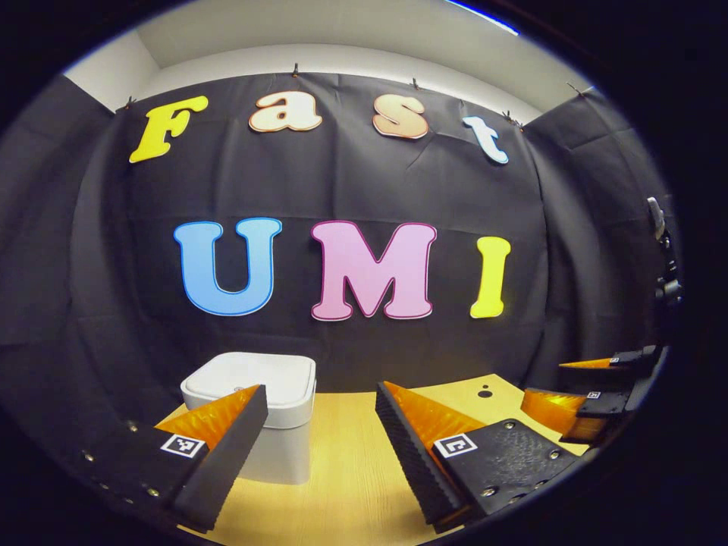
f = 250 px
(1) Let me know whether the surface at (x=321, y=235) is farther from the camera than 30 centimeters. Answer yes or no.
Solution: Yes.
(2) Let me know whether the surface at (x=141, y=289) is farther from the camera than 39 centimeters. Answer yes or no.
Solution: Yes.
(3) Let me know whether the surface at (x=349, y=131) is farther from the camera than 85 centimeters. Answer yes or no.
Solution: No.
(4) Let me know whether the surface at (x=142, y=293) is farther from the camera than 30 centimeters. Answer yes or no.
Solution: Yes.
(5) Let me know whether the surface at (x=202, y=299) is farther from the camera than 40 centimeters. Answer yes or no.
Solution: Yes.
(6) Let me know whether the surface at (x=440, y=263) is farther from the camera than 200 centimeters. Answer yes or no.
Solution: No.
